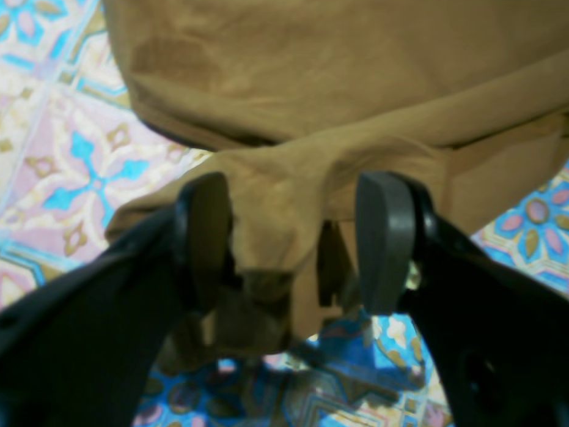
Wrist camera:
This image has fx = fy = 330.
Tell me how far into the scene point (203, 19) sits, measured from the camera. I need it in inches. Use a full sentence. The range from the camera to point (203, 19) is 8 inches.
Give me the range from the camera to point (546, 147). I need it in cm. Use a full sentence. The distance between the lens and point (546, 147) is 19 centimeters.
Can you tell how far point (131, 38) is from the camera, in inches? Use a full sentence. Along the camera's viewing axis, point (131, 38) is 8 inches out.
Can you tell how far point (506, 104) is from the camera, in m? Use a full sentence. Seen from the camera, point (506, 104) lies at a depth of 0.18 meters.
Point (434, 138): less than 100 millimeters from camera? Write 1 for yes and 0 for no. 0
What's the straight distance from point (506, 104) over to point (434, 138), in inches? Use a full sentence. As the crow flies, point (506, 104) to point (434, 138) is 2 inches.
